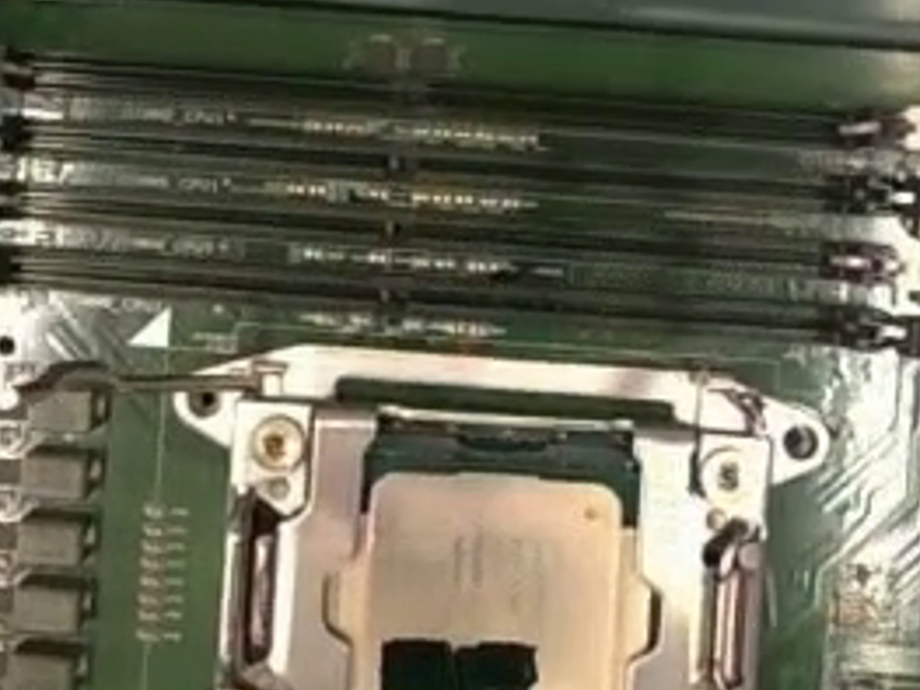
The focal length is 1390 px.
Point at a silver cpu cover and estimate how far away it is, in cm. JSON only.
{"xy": [631, 590], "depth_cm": 21.1}
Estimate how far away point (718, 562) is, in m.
0.212
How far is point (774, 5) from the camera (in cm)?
19.3
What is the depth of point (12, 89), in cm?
21.5
